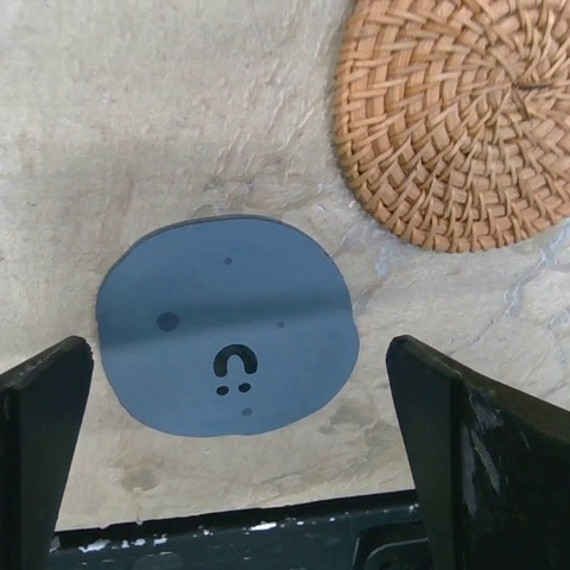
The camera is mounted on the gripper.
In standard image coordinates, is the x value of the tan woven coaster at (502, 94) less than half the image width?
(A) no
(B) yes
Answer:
(A)
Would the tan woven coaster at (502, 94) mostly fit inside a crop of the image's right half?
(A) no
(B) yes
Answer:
(B)
